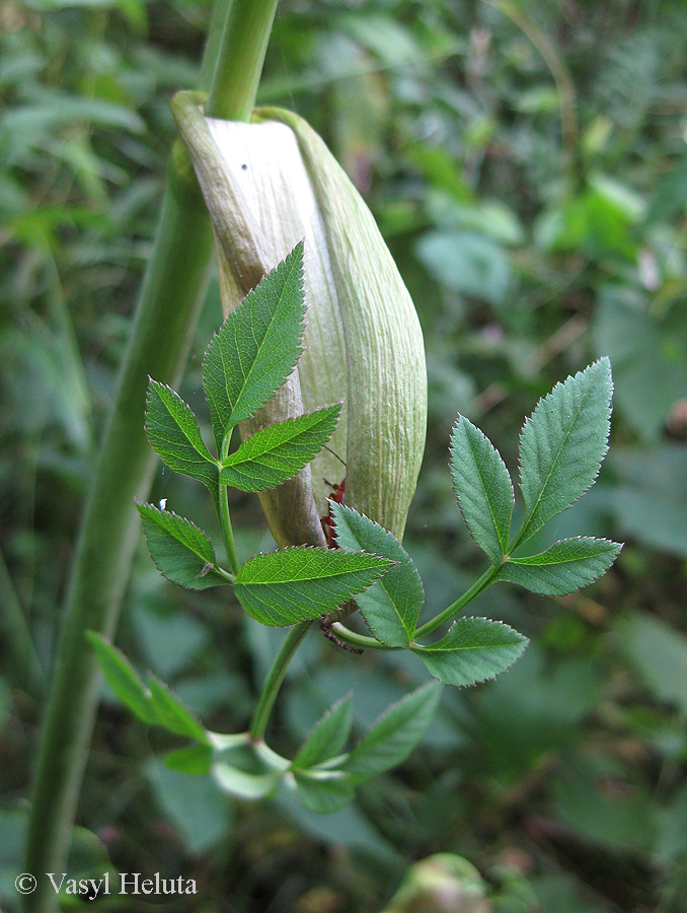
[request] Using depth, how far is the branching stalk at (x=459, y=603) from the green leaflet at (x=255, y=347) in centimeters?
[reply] 5.0
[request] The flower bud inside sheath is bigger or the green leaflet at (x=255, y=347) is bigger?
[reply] flower bud inside sheath
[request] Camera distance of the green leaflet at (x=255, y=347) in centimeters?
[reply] 14.5
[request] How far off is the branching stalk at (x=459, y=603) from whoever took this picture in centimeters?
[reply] 15.2
